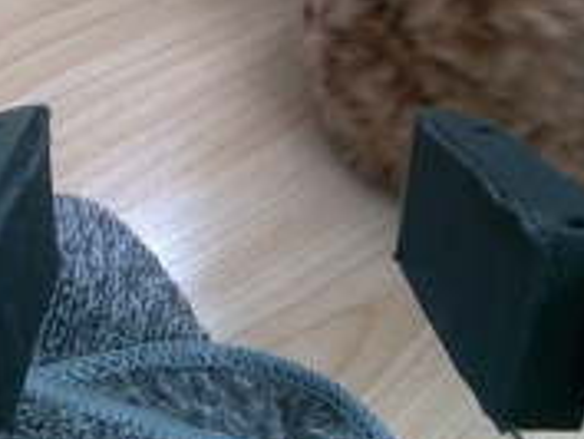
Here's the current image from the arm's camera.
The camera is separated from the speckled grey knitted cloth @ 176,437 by 134 millimeters.
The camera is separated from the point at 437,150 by 104 millimeters.
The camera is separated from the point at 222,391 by 147 millimeters.
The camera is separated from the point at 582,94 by 181 millimeters.
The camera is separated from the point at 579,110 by 183 millimeters.
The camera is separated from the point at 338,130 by 216 millimeters.
